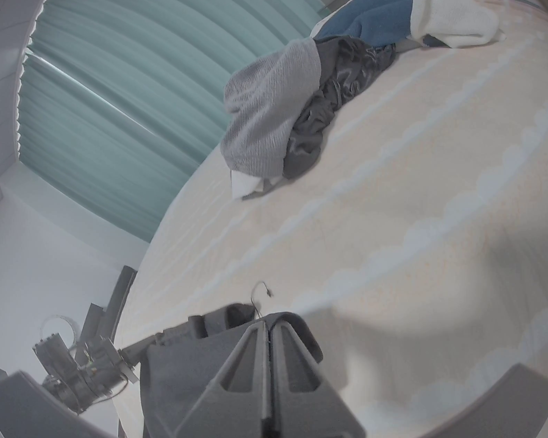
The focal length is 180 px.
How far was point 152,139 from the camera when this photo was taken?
4.374 ft

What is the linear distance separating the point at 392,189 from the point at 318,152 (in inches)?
4.09

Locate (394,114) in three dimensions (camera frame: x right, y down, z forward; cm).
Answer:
(11.8, -10.2, 14.4)

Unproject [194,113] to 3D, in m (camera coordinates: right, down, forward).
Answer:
(-0.615, -0.849, 1.244)

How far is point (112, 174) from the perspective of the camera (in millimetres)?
1491

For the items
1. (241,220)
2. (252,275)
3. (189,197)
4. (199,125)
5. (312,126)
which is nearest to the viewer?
(252,275)

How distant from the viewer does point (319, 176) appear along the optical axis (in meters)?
0.178

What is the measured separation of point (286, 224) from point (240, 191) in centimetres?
10.7

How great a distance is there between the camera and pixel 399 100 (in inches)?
5.81

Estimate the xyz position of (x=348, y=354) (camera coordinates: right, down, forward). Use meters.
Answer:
(0.041, 0.072, 0.078)

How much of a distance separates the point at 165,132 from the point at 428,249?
5.799 feet

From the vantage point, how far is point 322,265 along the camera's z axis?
0.400 feet

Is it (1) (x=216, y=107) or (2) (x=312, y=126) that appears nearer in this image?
(2) (x=312, y=126)

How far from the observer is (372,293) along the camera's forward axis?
0.292 feet

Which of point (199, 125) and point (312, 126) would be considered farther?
point (199, 125)

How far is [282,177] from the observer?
0.220m

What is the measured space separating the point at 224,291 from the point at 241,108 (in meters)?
0.208

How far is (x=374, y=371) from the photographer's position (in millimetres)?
64

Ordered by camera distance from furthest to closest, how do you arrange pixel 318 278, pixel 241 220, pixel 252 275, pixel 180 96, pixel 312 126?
1. pixel 180 96
2. pixel 241 220
3. pixel 312 126
4. pixel 252 275
5. pixel 318 278

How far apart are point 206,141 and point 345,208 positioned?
1.580 metres

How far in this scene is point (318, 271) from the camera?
122 millimetres

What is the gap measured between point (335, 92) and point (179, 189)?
1.876 meters
